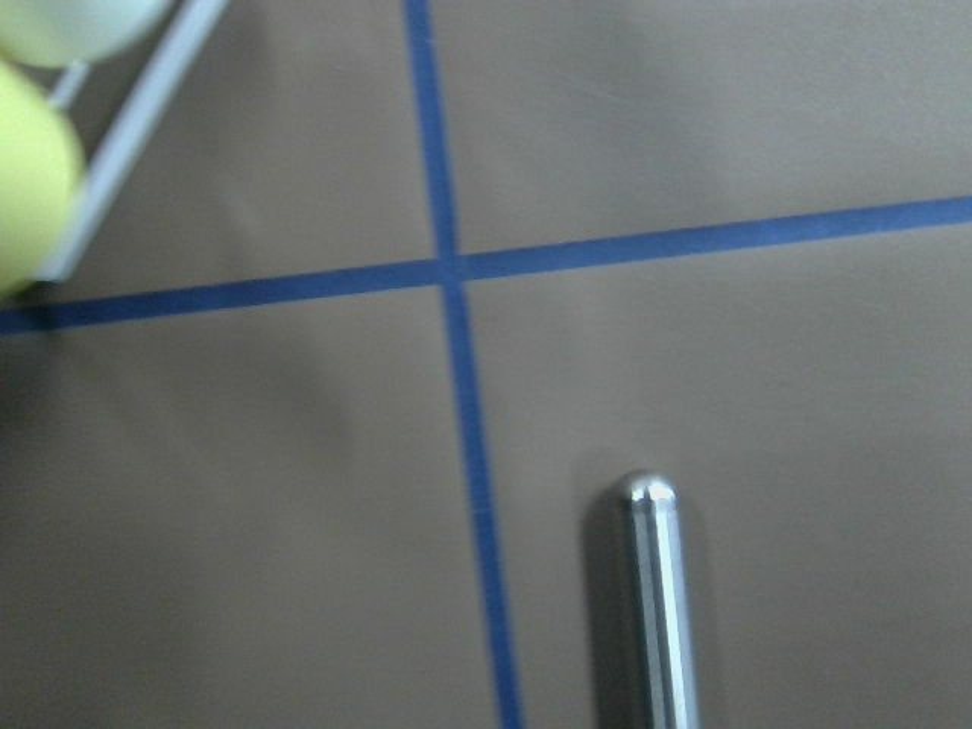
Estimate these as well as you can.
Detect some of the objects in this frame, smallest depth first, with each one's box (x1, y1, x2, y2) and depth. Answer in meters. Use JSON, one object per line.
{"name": "yellow ball", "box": [0, 61, 84, 295], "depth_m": 0.180}
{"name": "silver metal rod", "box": [33, 0, 229, 281], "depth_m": 0.264}
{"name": "silver metal rod", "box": [621, 472, 700, 729], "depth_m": 0.265}

